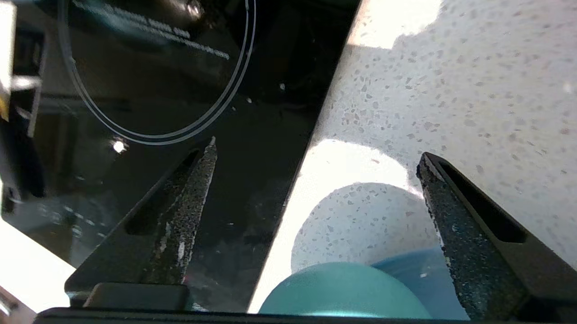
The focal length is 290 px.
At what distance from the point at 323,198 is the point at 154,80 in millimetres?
150

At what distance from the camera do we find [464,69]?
155 millimetres

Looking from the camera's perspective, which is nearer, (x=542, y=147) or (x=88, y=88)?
(x=542, y=147)

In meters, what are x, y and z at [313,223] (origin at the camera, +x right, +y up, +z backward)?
(0.016, -0.038, -0.194)

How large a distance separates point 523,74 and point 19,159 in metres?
0.413

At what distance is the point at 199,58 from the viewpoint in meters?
0.200

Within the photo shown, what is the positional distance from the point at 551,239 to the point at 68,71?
1.160 ft

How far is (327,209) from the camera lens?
18.8 cm

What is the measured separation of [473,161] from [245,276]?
16.8 cm

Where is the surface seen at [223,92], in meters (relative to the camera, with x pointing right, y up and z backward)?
(-0.044, 0.050, -0.199)

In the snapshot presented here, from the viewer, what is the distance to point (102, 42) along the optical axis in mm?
229

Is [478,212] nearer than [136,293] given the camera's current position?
No

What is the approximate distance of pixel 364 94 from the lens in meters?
0.169

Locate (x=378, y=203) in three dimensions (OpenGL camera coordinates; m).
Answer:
(0.053, -0.022, -0.175)

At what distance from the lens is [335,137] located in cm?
17.8

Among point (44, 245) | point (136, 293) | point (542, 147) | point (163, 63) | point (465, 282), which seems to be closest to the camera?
point (136, 293)

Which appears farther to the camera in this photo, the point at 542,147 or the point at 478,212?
the point at 542,147

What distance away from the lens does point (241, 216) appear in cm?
21.0

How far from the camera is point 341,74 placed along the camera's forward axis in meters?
0.171

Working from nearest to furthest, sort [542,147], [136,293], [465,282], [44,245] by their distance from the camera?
[136,293] < [465,282] < [542,147] < [44,245]

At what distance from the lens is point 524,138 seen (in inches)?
5.97

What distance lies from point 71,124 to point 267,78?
19.1 centimetres

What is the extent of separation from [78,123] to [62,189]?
70 millimetres
